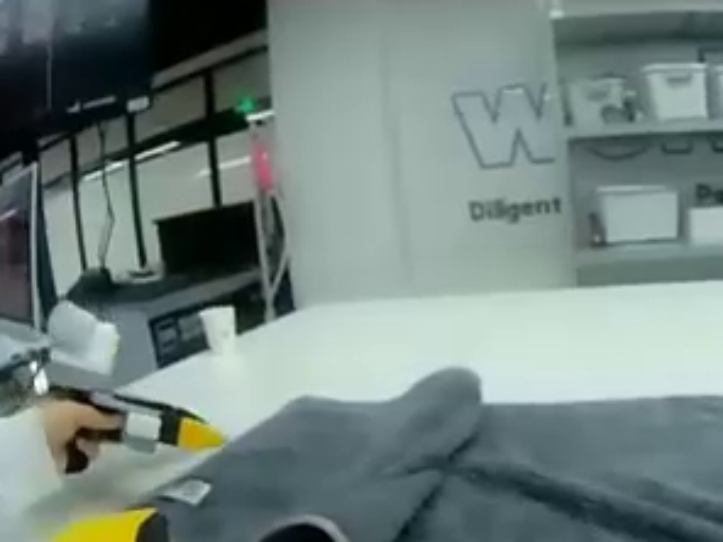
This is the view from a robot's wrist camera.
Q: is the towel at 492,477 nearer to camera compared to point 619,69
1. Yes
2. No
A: 1.
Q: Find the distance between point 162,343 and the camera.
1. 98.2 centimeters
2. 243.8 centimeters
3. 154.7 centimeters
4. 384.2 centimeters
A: 2.
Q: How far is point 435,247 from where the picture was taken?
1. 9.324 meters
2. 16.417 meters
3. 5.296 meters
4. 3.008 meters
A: 4.
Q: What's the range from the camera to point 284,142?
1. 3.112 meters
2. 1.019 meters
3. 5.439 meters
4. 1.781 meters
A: 1.
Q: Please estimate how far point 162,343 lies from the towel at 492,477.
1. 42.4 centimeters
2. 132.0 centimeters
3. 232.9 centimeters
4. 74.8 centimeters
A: 3.
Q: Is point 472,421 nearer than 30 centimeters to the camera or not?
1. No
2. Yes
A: 1.
